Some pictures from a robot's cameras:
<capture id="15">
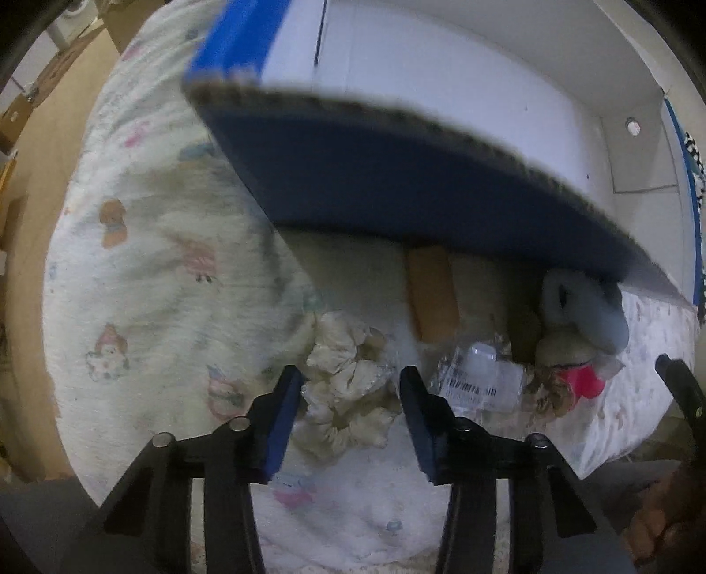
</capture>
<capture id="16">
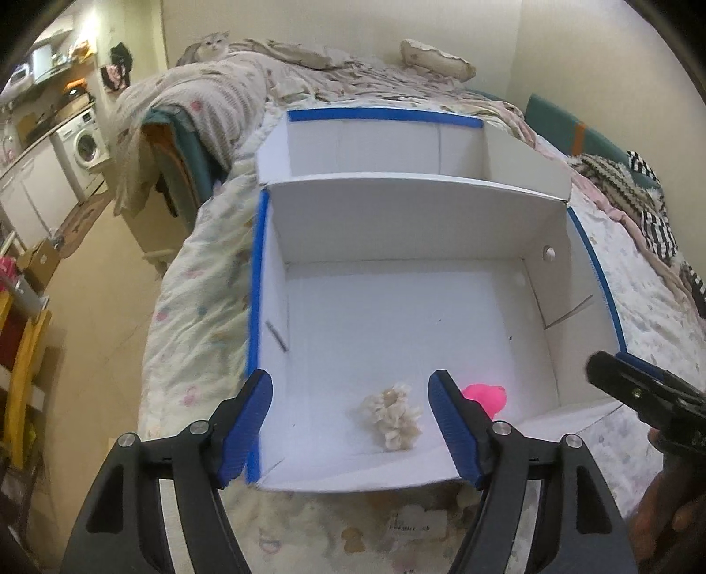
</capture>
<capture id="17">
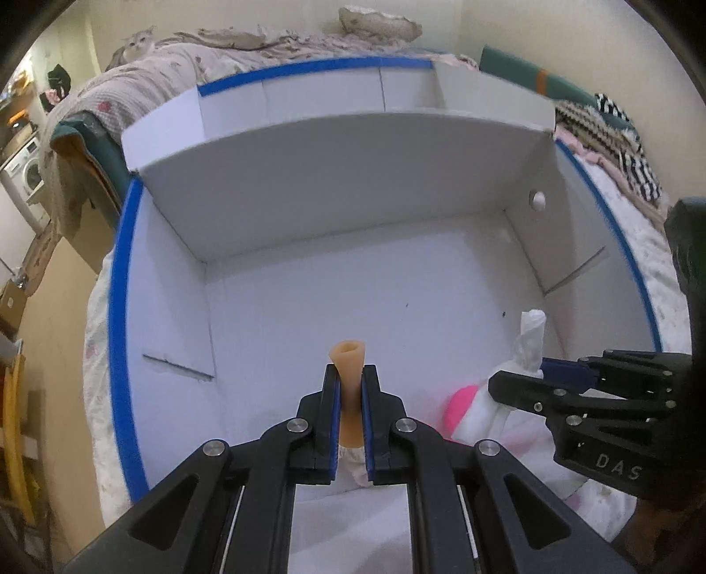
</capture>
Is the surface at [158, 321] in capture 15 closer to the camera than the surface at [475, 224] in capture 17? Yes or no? yes
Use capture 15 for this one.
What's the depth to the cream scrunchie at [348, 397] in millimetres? approx. 97 millimetres
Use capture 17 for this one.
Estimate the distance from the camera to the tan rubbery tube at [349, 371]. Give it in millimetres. approx. 112 millimetres
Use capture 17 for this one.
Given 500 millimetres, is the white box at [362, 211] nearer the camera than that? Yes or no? yes
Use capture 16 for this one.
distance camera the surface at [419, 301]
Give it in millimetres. approx. 303 millimetres
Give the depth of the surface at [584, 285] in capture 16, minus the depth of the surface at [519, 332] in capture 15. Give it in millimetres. 71 millimetres
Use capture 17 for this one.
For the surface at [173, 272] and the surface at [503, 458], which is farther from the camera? the surface at [173, 272]
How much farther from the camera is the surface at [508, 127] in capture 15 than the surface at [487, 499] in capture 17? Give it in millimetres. 99 millimetres
